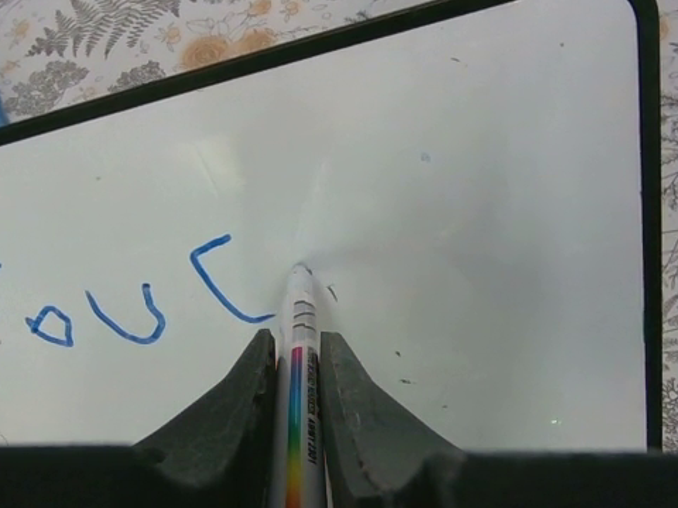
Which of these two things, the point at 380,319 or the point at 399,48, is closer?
the point at 399,48

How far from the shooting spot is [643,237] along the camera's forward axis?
0.204 m

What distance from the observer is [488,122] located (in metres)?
0.188

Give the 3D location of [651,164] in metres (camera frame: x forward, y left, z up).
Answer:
(0.193, -0.096, 0.027)

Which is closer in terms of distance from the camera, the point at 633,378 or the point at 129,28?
the point at 633,378

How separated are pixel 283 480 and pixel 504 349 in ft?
0.493

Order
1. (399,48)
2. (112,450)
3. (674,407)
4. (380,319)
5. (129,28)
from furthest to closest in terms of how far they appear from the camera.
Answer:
(129,28) → (674,407) → (380,319) → (399,48) → (112,450)

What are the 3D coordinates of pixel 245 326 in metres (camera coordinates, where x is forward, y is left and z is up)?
(0.224, 0.035, -0.027)

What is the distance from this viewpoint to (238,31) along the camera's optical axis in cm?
46.9

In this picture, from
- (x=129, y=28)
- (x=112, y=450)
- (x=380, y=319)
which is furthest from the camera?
(x=129, y=28)

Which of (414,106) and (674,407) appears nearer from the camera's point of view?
(414,106)

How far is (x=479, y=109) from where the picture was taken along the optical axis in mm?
186

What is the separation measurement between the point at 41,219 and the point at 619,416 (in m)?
0.227

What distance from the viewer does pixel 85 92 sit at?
0.475m

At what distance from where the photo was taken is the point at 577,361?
0.227 m

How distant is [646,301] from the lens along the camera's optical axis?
215mm

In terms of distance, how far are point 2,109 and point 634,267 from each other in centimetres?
48.0

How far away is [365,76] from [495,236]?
6.8 centimetres

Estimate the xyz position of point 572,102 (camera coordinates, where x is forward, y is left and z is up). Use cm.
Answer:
(18.5, -6.9, 4.5)

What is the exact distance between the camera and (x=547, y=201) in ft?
0.654

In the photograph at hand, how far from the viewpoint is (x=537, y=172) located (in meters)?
0.195

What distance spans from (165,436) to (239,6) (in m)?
0.459

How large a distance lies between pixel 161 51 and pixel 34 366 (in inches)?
12.40
